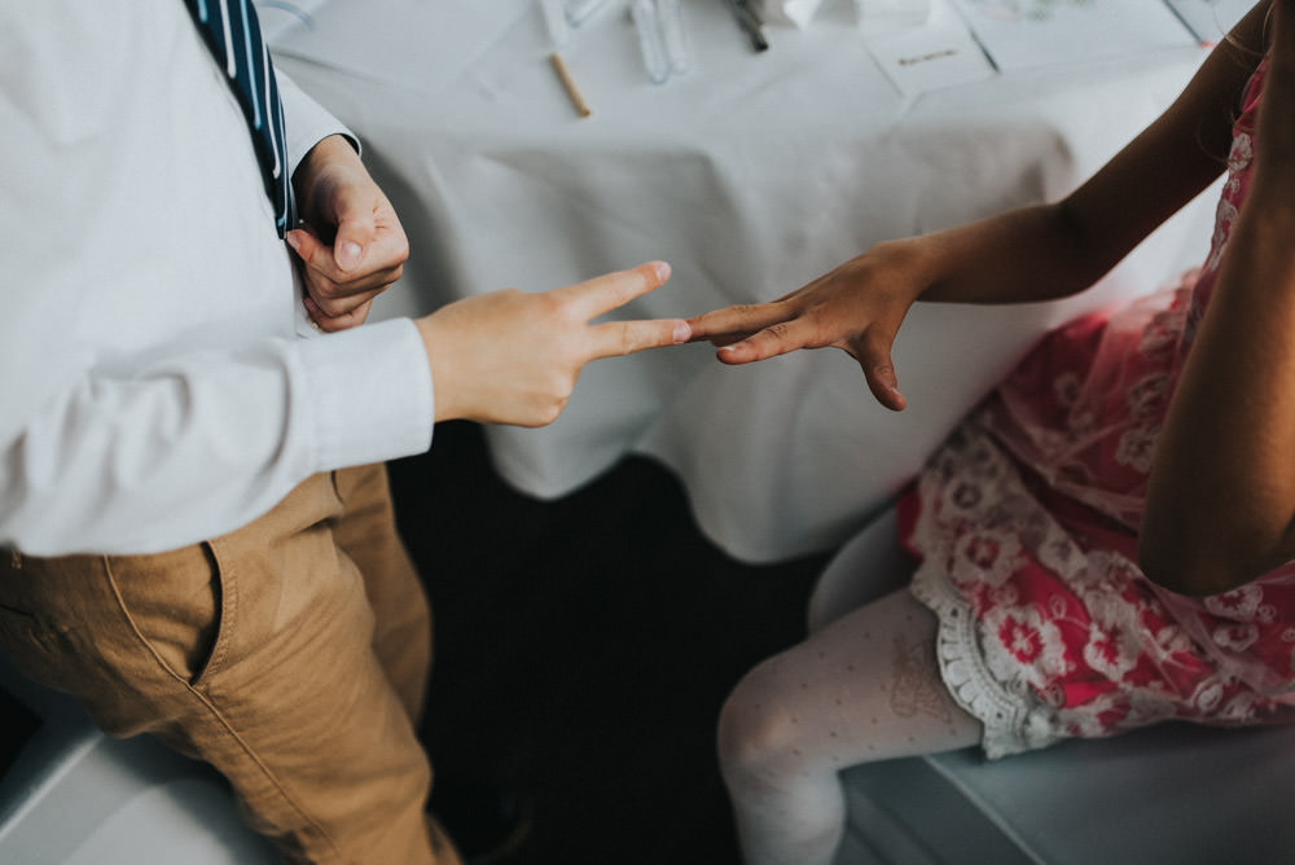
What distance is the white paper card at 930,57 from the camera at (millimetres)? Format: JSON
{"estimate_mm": 954}
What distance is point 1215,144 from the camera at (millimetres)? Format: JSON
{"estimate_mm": 865}
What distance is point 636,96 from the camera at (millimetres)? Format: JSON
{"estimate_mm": 953}
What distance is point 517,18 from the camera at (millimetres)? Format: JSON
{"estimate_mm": 1006}
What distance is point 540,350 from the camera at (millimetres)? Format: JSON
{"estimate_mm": 754}
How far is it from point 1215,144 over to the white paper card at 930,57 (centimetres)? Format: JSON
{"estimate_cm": 20.2}
